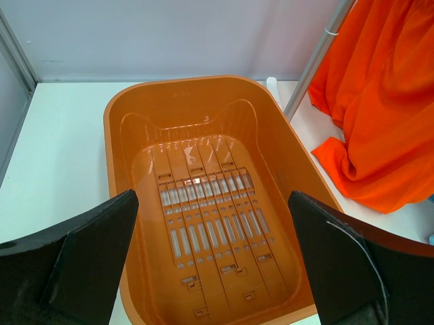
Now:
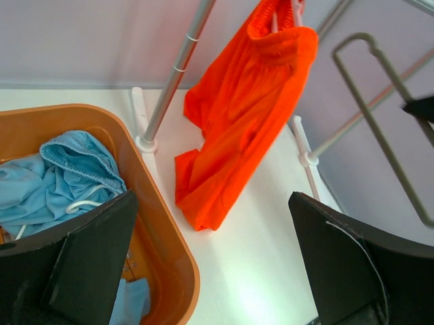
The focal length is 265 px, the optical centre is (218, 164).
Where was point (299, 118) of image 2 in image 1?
out of view
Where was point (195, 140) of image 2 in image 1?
[328, 129]
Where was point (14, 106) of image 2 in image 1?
hidden
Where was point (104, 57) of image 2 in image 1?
[245, 49]
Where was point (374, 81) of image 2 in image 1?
out of view
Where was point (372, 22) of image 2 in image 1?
out of view
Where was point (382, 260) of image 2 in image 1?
on the gripper
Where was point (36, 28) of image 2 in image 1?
[196, 25]
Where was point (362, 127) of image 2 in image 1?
out of view
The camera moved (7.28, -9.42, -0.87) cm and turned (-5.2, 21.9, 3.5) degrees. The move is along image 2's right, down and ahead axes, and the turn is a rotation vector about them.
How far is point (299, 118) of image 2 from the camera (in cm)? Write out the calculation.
Match in image 1: out of view, so can't triangulate
Estimated depth ≈ 95.2 cm
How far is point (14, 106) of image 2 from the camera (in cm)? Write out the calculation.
Match in image 1: hidden, so can't triangulate
Estimated depth ≈ 56.7 cm
